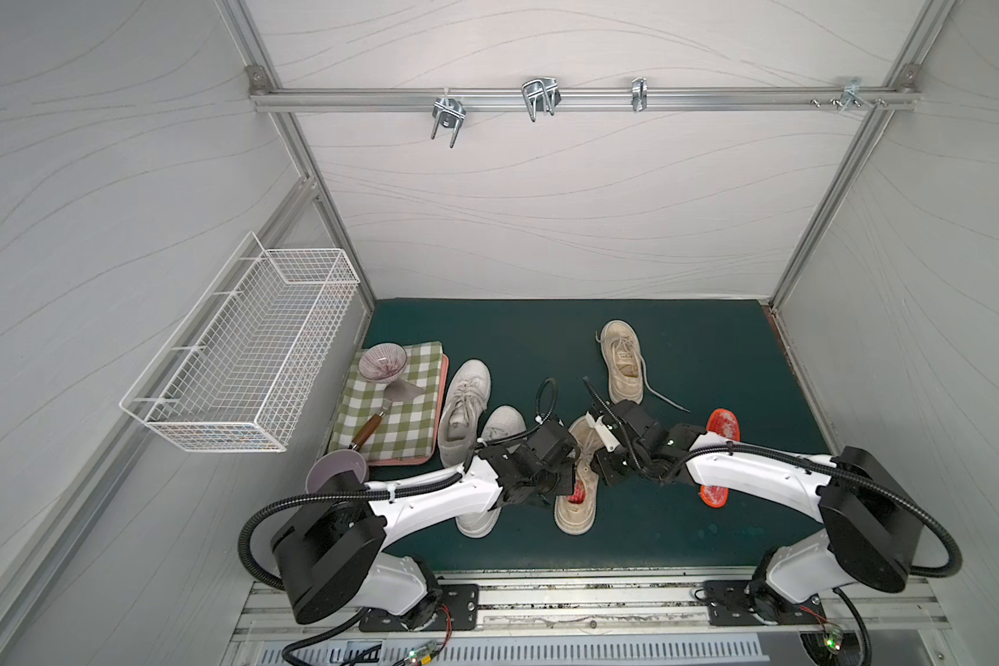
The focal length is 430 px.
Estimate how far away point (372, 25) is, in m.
0.755
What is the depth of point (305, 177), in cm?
93.0
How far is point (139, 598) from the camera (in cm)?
56.8
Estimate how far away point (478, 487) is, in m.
0.557
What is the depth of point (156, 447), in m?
0.575
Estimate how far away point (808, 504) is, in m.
0.472
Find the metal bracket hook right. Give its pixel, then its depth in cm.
(851, 92), 77.5 cm
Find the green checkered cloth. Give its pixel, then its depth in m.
(408, 428), 0.976 m
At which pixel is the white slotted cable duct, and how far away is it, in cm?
(340, 657), 71.3 cm
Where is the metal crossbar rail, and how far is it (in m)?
(261, 99), 0.780 m
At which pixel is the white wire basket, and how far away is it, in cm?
(234, 375), 68.8 cm
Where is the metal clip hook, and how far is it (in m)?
(639, 99), 0.790 m
